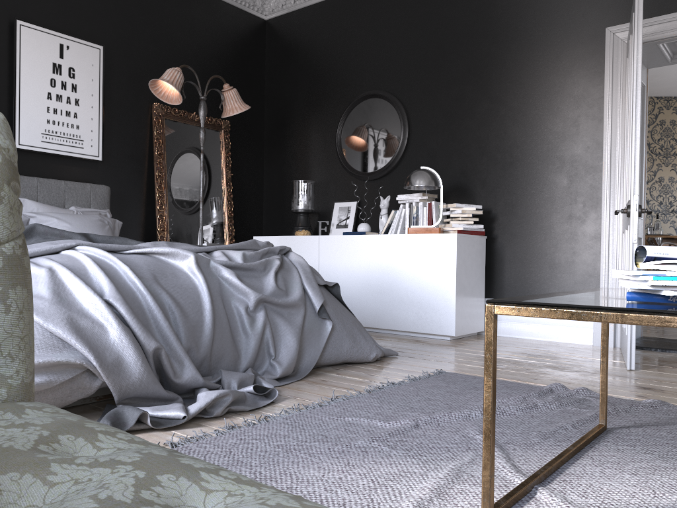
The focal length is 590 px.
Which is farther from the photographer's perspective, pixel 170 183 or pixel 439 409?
pixel 170 183

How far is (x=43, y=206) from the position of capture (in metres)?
4.74

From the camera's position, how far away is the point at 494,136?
5.26 meters

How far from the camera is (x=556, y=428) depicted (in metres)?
2.28

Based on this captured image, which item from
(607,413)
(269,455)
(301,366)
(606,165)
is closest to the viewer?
(269,455)

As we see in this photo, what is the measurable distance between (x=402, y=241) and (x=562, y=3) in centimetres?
238

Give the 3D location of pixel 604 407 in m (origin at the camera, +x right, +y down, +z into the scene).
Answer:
(1.04, 0.55, 2.29)

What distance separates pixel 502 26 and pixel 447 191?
1522 mm

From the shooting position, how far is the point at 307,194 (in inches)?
250

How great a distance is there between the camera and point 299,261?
3.67 metres

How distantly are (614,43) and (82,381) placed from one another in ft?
14.8

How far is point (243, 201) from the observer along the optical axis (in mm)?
6850

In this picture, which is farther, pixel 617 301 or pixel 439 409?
pixel 439 409

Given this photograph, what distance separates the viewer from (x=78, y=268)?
2.61m

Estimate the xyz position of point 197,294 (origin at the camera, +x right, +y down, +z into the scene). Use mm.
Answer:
(-707, 145, 2938)

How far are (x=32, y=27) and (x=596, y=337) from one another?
17.3 ft

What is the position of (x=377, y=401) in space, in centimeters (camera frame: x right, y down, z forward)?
(18, 63, 271)

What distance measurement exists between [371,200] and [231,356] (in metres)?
3.45

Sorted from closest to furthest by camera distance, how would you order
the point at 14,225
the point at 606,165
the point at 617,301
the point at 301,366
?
the point at 14,225 < the point at 617,301 < the point at 301,366 < the point at 606,165

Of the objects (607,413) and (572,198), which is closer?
(607,413)

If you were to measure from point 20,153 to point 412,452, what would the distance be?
174 inches

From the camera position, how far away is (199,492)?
0.57 m

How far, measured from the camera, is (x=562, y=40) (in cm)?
489
